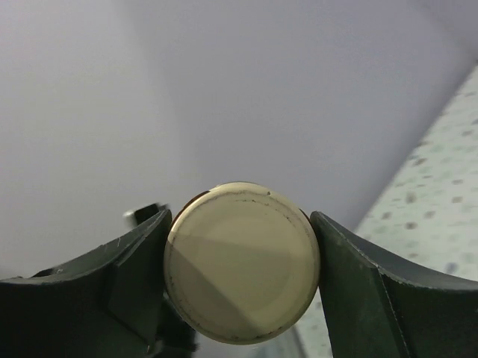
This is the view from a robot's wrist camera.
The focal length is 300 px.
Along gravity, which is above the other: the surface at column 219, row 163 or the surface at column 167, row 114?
the surface at column 167, row 114
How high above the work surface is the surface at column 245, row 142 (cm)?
approx. 32.2 centimetres
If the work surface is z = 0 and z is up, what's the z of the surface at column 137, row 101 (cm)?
approx. 56.5 centimetres
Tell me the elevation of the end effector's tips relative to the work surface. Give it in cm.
approx. 36.0 centimetres
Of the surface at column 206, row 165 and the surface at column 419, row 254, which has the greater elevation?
the surface at column 206, row 165
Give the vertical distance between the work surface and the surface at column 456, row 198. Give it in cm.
approx. 0.0 centimetres
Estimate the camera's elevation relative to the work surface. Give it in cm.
approx. 39.5 centimetres
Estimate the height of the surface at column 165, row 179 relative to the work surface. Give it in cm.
approx. 42.8 centimetres
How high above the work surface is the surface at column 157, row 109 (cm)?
approx. 52.1 centimetres
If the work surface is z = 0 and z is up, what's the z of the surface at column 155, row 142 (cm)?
approx. 48.8 centimetres
